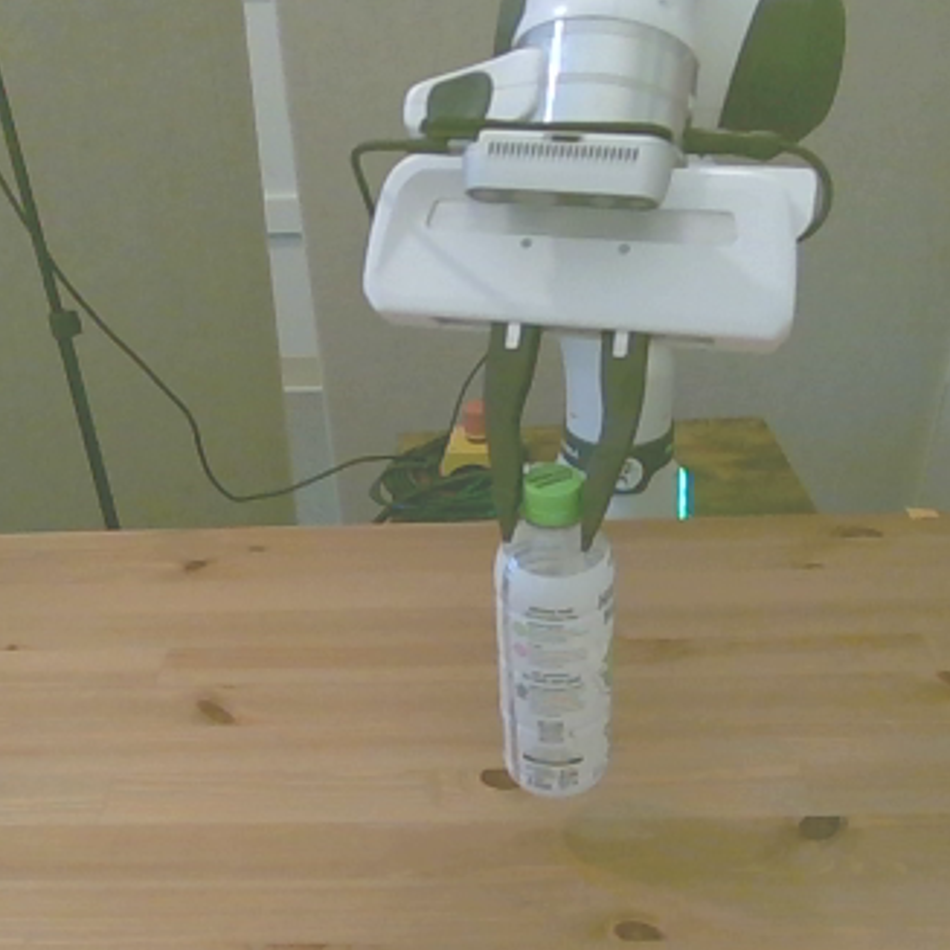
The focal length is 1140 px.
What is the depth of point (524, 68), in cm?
50.6
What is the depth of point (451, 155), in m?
0.53
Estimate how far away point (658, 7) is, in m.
0.50
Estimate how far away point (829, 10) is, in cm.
57.6
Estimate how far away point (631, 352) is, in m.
0.52
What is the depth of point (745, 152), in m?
0.52
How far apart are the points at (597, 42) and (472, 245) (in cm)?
10.0
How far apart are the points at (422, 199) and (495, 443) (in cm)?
12.1
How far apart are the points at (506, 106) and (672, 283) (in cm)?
10.9
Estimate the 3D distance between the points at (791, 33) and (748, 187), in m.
0.13
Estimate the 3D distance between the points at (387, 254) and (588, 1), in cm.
13.9
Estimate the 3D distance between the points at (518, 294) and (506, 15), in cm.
15.9
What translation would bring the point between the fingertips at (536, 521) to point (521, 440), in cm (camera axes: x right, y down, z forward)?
-0.7, -3.8, -0.2
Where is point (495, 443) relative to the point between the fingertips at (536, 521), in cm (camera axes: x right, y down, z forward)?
-2.0, -3.6, -0.6
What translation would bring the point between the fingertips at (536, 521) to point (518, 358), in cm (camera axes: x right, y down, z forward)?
-0.9, -7.6, -0.9
